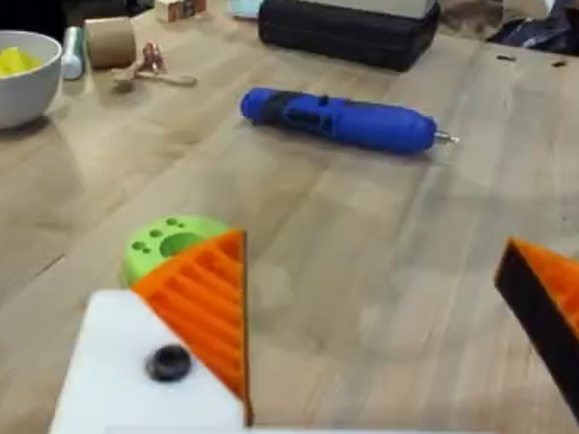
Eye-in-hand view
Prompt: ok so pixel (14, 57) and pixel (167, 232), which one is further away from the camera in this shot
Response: pixel (14, 57)

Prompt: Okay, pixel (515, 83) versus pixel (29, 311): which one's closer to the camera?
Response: pixel (29, 311)

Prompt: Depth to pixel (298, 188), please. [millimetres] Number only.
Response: 534

